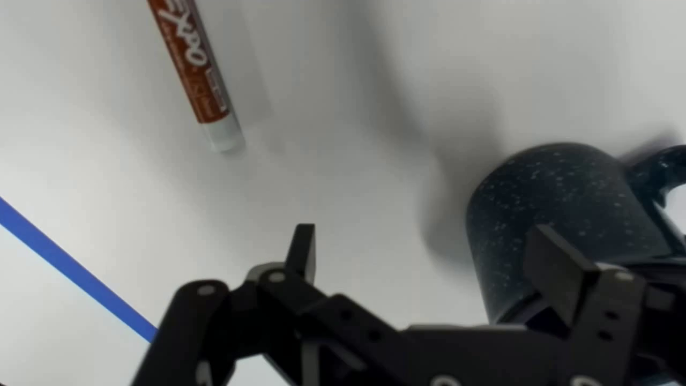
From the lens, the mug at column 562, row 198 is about 18 cm away.
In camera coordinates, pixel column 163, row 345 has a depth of 9 cm.
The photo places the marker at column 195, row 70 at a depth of 19 cm.
